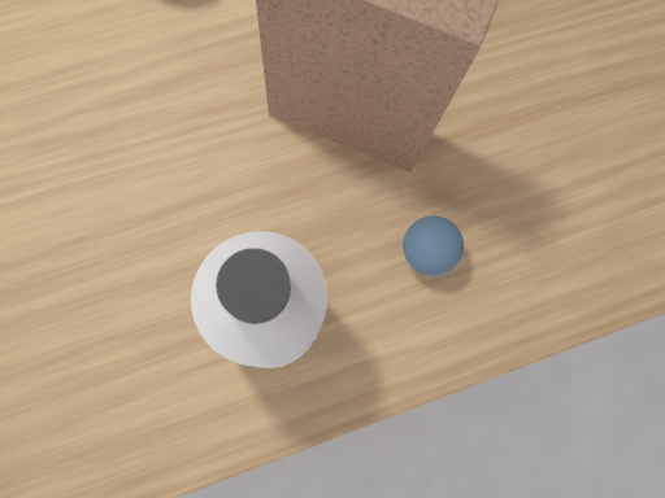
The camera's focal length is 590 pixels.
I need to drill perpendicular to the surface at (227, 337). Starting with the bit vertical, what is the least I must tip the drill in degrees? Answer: 54
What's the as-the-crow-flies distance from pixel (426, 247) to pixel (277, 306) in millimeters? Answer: 138
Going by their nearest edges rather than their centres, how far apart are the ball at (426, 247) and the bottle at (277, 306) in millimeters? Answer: 59
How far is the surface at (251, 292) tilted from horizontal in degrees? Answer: 0
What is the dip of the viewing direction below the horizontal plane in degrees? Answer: 78
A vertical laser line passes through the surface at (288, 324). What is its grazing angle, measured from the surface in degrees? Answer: 36
